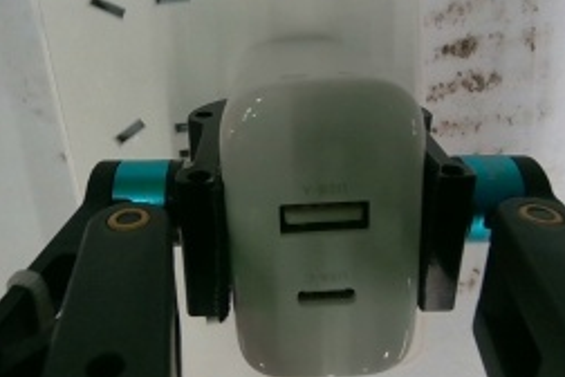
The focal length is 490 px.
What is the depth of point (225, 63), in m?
0.111
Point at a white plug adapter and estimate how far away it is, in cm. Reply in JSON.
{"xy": [321, 124], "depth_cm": 7.8}
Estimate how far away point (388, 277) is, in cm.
8.4
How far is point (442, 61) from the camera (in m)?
0.142
